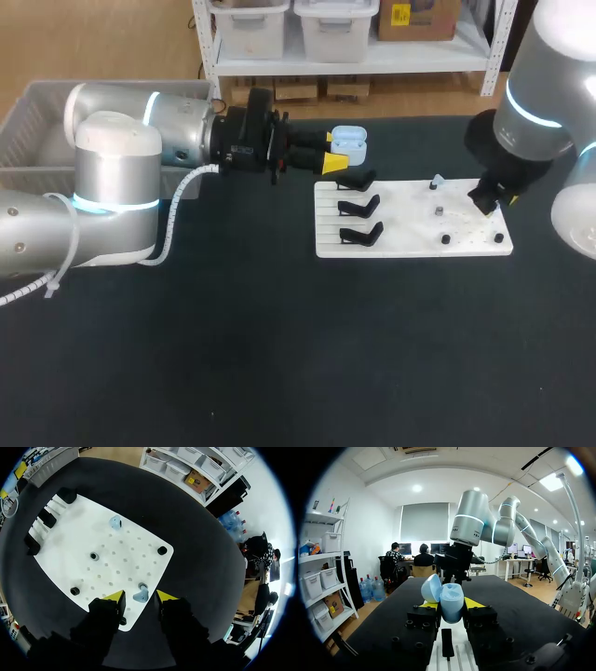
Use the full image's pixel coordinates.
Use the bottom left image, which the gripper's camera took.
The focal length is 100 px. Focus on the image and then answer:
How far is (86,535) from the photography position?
0.439 feet

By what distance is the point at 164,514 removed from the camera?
0.18 m

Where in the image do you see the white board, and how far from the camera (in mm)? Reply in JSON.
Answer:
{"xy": [132, 564], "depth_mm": 141}

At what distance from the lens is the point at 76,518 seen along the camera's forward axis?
134mm

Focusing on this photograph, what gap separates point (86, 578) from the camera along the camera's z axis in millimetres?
123

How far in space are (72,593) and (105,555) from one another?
0.248 feet

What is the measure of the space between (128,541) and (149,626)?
0.14m

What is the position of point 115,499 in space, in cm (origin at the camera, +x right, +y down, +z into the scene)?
(-5.5, -10.9, 16.5)

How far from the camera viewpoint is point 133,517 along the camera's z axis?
6.46 inches

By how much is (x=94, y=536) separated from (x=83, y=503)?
0.08 metres

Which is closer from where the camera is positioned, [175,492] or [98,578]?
[98,578]

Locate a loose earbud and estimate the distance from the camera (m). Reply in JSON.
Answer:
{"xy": [141, 595], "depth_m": 0.104}

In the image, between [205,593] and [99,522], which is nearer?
[99,522]

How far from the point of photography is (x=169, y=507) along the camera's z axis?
0.611 ft

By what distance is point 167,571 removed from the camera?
0.514 ft

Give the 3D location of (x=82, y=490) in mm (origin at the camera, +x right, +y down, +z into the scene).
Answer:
(-140, -151, 155)

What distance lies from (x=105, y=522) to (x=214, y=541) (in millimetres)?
245

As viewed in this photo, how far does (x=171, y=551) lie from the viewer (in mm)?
157

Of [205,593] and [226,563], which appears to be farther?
[226,563]
